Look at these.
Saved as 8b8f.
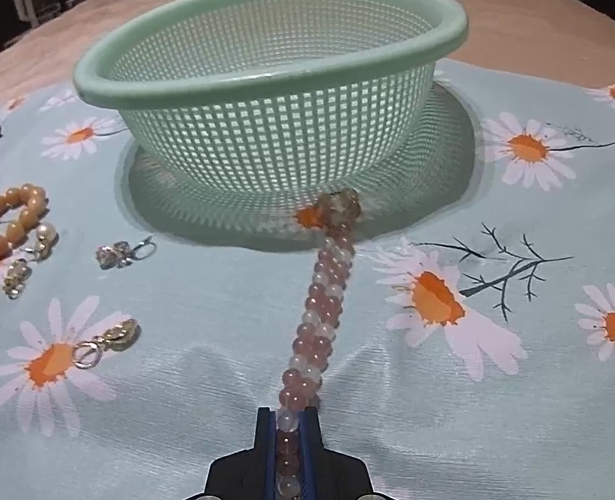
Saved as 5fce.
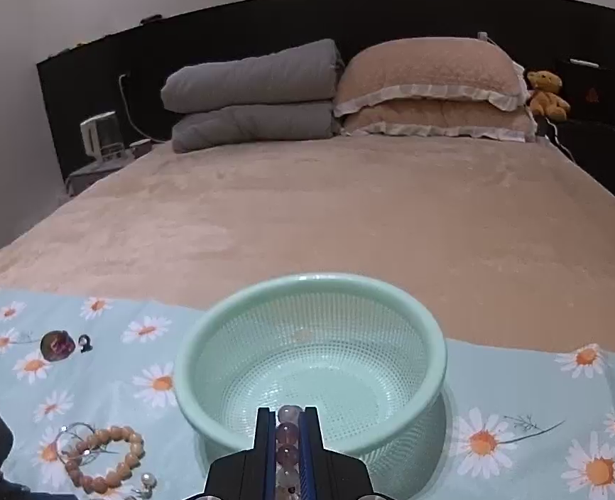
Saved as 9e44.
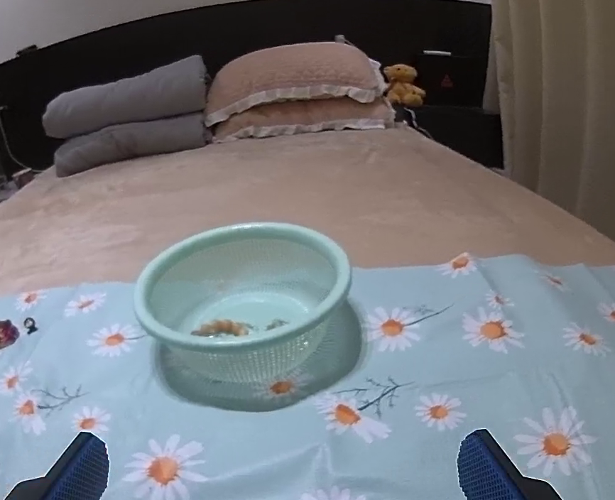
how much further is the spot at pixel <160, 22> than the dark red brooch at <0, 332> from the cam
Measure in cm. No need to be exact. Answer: About 125 centimetres.
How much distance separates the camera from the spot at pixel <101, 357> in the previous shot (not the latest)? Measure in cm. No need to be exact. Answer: About 45 centimetres.
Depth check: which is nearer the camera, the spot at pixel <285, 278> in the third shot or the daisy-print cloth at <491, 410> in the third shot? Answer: The daisy-print cloth at <491, 410> in the third shot.
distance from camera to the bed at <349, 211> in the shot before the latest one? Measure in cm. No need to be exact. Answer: About 79 centimetres.
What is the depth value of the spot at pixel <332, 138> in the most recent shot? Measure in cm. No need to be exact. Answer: About 144 centimetres.
